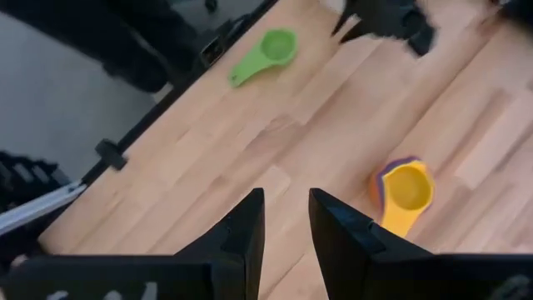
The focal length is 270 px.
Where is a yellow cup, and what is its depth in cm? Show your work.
Position in the image: (405, 191)
Endpoints: (380, 217), (422, 161)
Apparent span = √((422 − 380)² + (217 − 161)²) = 70 px
True span ≈ 9.5 cm
Depth = focal length × true span / apparent span = 270 × 9.5 / 70 = 36.6 cm
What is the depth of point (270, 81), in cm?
47.8
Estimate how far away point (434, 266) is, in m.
0.04
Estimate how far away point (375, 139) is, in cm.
45.4
